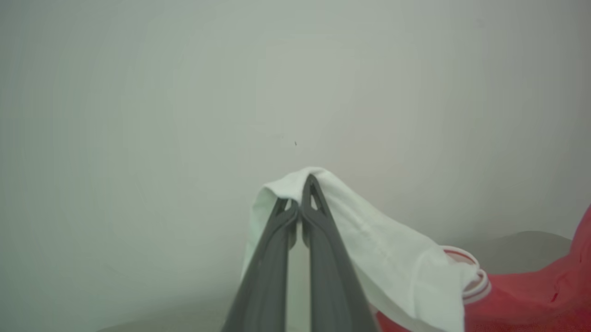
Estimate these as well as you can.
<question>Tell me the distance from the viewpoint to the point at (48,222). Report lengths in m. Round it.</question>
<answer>About 0.41 m.</answer>
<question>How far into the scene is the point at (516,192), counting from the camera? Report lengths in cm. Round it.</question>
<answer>About 69 cm.</answer>
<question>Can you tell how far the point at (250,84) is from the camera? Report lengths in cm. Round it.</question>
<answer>About 44 cm.</answer>
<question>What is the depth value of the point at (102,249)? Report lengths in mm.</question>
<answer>About 442 mm.</answer>
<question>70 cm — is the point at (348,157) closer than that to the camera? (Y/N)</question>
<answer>Y.</answer>
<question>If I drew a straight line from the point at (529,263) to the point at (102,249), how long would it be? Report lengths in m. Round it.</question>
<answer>About 0.91 m.</answer>
